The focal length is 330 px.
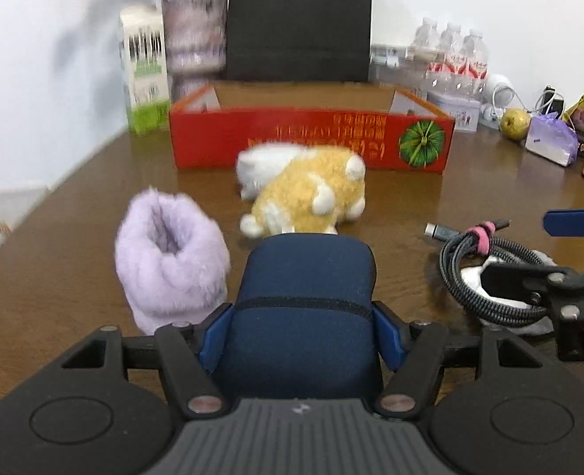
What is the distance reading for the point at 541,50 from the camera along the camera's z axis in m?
0.570

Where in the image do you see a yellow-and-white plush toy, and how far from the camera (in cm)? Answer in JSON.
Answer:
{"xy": [308, 198], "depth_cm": 20.6}

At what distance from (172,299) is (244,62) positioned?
0.504 meters

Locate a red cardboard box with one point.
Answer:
(304, 140)

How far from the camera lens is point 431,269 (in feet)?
0.721

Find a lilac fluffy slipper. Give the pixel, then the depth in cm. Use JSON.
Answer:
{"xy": [167, 260], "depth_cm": 14.2}

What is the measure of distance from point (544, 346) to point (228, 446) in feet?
0.657

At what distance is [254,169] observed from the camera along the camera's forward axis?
27.3 cm

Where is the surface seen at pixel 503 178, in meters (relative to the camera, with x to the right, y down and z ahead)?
(0.284, -0.078, 0.372)

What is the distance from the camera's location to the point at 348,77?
0.532 m

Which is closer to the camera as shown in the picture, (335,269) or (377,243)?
(335,269)

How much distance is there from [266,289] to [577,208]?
0.429 meters

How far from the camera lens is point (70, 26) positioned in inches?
20.07

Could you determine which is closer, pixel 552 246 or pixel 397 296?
pixel 397 296

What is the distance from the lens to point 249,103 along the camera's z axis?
1.738 ft

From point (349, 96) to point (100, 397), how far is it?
0.561 meters

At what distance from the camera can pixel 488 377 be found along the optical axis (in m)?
0.063

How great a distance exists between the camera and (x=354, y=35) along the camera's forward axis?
1.608 feet

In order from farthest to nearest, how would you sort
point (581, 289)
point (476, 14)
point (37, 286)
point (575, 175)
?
1. point (476, 14)
2. point (575, 175)
3. point (37, 286)
4. point (581, 289)

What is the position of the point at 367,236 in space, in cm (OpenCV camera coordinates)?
(5.9, 0.0, 25.5)

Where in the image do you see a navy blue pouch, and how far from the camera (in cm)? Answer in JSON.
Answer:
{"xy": [304, 285], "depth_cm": 14.4}

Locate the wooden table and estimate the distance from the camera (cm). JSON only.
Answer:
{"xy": [61, 264], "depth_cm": 21.8}
